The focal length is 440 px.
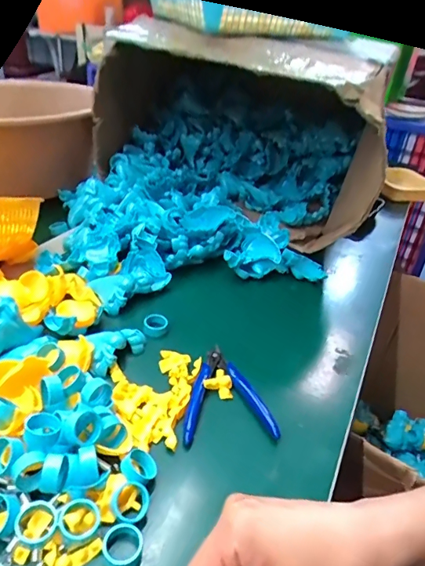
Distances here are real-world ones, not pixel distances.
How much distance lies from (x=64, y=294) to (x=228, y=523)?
12.31 inches

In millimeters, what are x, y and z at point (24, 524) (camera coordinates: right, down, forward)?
(-120, 154, 280)

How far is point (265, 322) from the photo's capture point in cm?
60.0

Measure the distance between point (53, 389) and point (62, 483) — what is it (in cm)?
7.7

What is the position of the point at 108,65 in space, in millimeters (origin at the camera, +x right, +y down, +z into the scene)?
(-146, -306, 615)

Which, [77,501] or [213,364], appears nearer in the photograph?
[77,501]

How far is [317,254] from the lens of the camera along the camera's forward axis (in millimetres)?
634

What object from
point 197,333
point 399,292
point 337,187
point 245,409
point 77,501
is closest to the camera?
point 77,501

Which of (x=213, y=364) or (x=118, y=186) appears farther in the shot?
(x=118, y=186)

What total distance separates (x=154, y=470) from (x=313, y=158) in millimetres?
609

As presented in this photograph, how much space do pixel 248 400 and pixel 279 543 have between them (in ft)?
0.558

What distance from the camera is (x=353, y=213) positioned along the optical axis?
2.127 feet

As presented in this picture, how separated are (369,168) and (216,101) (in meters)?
0.354

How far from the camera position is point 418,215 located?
1.602 meters

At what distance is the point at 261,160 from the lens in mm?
769

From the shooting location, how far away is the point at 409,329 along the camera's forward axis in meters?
0.965

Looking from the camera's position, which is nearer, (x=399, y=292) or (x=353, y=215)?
(x=353, y=215)

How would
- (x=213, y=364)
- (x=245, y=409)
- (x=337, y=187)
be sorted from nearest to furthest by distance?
(x=245, y=409) → (x=213, y=364) → (x=337, y=187)

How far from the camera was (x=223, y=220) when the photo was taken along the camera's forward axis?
58.0 centimetres

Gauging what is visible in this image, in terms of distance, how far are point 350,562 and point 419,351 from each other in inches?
33.96

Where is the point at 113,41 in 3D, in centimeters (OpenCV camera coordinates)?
(-13.6, -33.1, 60.1)

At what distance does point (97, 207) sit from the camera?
620 mm

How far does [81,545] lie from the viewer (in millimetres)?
280
